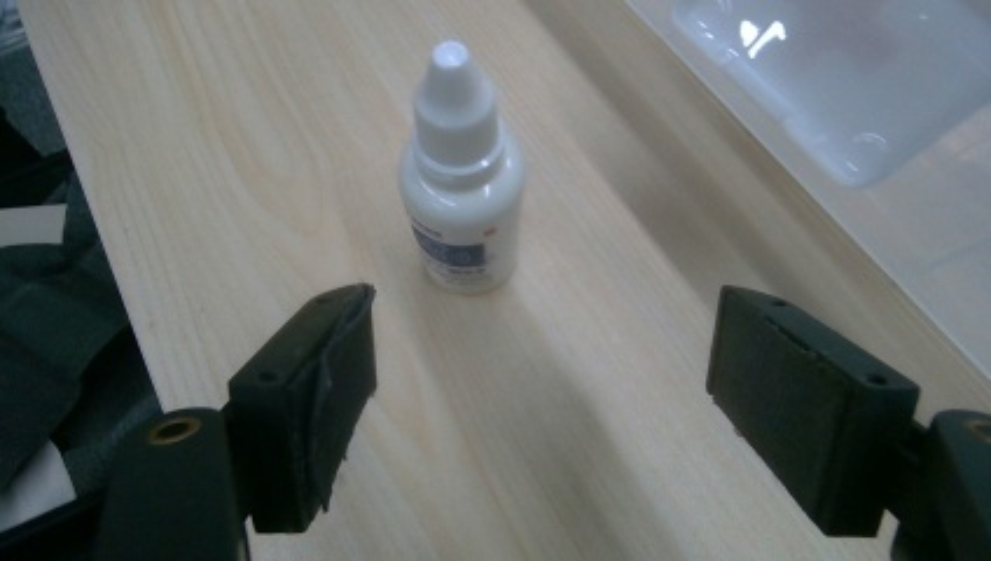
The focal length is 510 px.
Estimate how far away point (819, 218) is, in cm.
17.1
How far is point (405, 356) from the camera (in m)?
0.154
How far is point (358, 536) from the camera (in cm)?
13.6
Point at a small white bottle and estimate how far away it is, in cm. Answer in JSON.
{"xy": [463, 174], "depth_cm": 10.6}
